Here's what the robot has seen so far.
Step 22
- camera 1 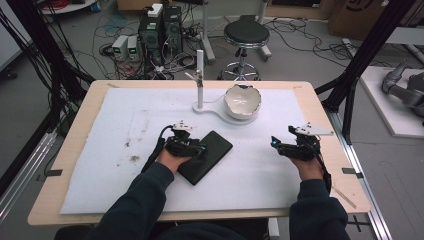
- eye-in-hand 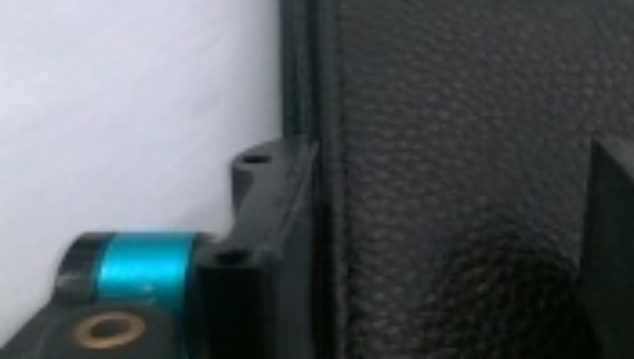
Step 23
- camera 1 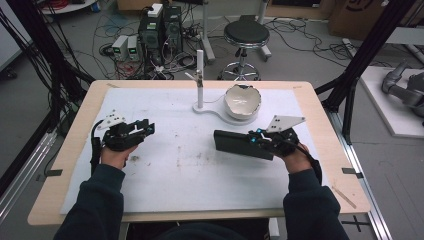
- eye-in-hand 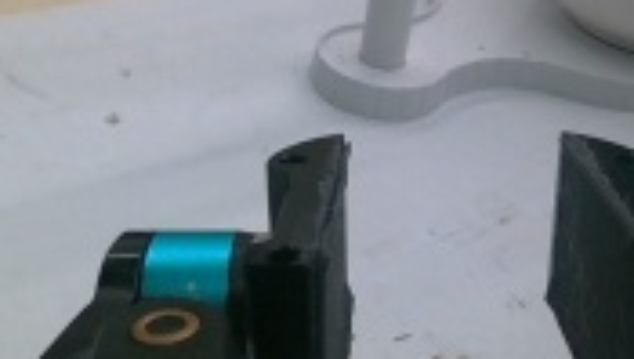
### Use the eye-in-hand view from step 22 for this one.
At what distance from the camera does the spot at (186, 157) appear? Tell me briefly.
The spot at (186, 157) sits 12.7 cm from the camera.

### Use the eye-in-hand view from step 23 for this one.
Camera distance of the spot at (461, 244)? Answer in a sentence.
The distance from the camera to the spot at (461, 244) is 27.1 cm.

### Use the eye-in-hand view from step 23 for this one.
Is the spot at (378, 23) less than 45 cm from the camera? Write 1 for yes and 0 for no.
1

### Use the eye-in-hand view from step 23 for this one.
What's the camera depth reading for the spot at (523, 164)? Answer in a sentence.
The spot at (523, 164) lies at roughly 31.4 cm from the camera.

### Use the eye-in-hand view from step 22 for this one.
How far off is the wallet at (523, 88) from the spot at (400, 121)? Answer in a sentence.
The distance of the spot at (400, 121) from the wallet at (523, 88) is about 2.3 cm.

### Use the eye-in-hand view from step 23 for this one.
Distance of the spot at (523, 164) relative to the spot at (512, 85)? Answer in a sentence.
The segment joining the spot at (512, 85) and the spot at (523, 164) has a length of 6.0 cm.

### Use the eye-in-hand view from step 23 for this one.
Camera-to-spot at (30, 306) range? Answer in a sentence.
In camera coordinates, the spot at (30, 306) has a depth of 23.0 cm.

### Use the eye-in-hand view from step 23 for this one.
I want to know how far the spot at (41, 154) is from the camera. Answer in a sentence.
In camera coordinates, the spot at (41, 154) has a depth of 28.5 cm.

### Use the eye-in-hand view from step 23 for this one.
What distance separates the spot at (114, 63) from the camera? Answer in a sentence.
The spot at (114, 63) has a depth from the camera of 33.8 cm.

